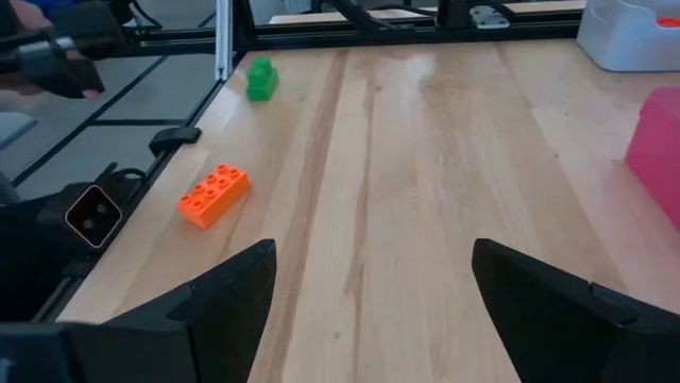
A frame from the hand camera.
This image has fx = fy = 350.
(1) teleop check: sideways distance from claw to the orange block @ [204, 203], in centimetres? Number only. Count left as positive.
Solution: 13
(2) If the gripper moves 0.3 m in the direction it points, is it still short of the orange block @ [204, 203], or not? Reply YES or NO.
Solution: NO.
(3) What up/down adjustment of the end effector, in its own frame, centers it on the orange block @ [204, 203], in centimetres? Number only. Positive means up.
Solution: -6
